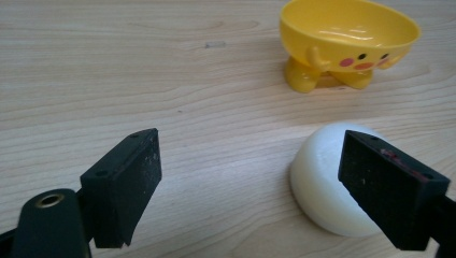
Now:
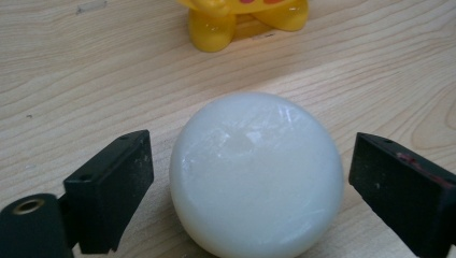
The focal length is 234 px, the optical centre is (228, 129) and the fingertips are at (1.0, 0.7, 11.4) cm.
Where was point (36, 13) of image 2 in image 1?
[177, 42]
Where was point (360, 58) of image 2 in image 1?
[408, 117]
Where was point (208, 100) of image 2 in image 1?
[301, 125]
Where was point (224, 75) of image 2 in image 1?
[311, 110]
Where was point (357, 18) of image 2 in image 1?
[404, 88]
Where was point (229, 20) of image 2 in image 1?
[318, 74]
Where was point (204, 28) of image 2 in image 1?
[300, 75]
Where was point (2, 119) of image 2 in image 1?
[162, 110]
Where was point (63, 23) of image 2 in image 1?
[197, 52]
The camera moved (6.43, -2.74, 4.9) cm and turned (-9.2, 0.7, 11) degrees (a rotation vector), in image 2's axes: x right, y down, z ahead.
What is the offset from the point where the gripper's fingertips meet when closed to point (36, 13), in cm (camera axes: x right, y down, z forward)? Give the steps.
Same point in image 1: (177, 42)
Lens distortion: small
With the camera's turn undone = (177, 42) rotated by (9.2, -0.7, -11) degrees = (149, 9)
Parallax in x = 149 − 36 = 113 px
Pixels from centre = 149 − 228 = -79 px
Depth = (focal length × move right − pixels from centre × move ahead) / parallax = (234 × 6.43 − (-79) × 4.9) / 113 = (1504.62 − (-387.1)) / 113 = 1891.72 / 113 = 16.7 cm
Right of the camera = (x − centre x) × depth / focal length = (36 − 228) × 16.7 / 234 = -13.7 cm
Down from the camera = (y − centre y) × depth / focal length = (13 − 129) × 16.7 / 234 = -8.3 cm
Offset = (right, down, depth) − fingertips = (-13.7, -8.3, 16.7) − (1.0, 0.7, 11.4) = (-14.7, -9.0, 5.3) cm
Between the fingers? no
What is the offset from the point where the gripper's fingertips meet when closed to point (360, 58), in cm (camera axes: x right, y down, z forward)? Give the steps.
Same point in image 1: (408, 117)
Lens distortion: small
With the camera's turn undone = (408, 117) rotated by (9.2, -0.7, -11) degrees = (400, 44)
Parallax in x = 400 − 360 = 40 px
Pixels from centre = 400 − 228 = 172 px
Depth = (focal length × move right − pixels from centre × move ahead) / parallax = (234 × 6.43 − 172 × 4.9) / 40 = (1504.62 − 842.8) / 40 = 661.82 / 40 = 16.5 cm
Right of the camera ≈ 9.5 cm
Down from the camera ≈ -5.0 cm
Offset = (right, down, depth) − fingertips = (9.5, -5.0, 16.5) − (1.0, 0.7, 11.4) = (8.5, -5.7, 5.1) cm
Between the fingers? no
